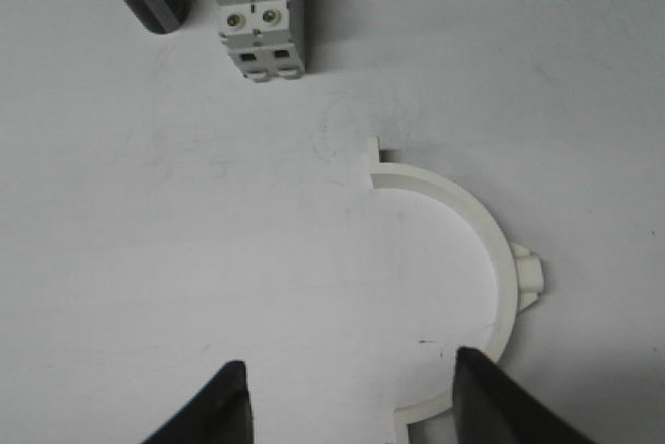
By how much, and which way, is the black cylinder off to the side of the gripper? 11 centimetres left, approximately.
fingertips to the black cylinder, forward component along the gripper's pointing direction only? 23 centimetres ahead.
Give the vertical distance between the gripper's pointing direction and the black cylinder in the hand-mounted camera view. Shift 9 centimetres up to line up.
